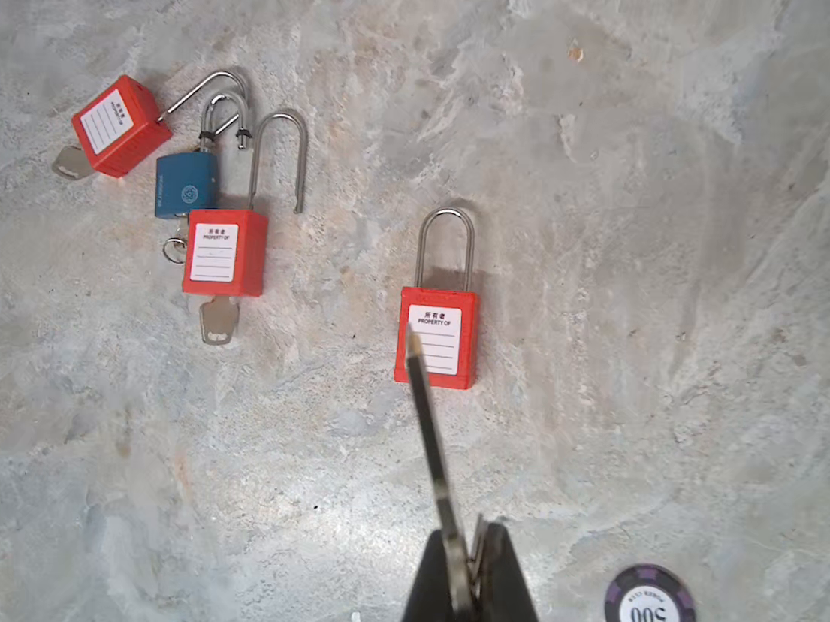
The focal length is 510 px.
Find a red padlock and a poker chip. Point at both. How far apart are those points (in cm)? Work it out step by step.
Red padlock: at (437, 338), depth: about 25.3 cm
Poker chip: at (649, 614), depth: about 23.7 cm
Difference in the image plane: about 15.5 cm
Depth difference = 25.3 - 23.7 = 1.6 cm
Distance = sqrt(difference in the image plane^2 + depth difference^2) = sqrt(15.5^2 + 1.6^2) = 15.6 cm
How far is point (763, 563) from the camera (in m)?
0.23
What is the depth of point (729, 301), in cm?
24.4
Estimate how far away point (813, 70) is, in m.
0.25
